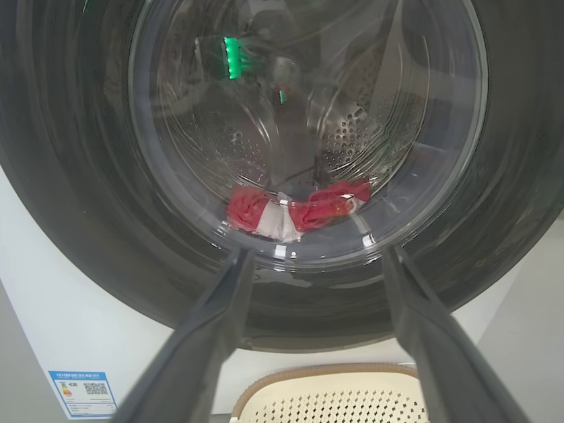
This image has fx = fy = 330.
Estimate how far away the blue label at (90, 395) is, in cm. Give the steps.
Real span ≈ 7.6 cm
Opposite edges: (58, 395), (114, 395)
Span in pixels = 114 − 58 = 56 px
Depth = focal length × real span ÷ span in pixels = 330 × 7.6 ÷ 56 = 44.8 cm
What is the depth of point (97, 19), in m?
0.224
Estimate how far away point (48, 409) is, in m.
0.501
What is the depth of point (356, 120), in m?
0.376
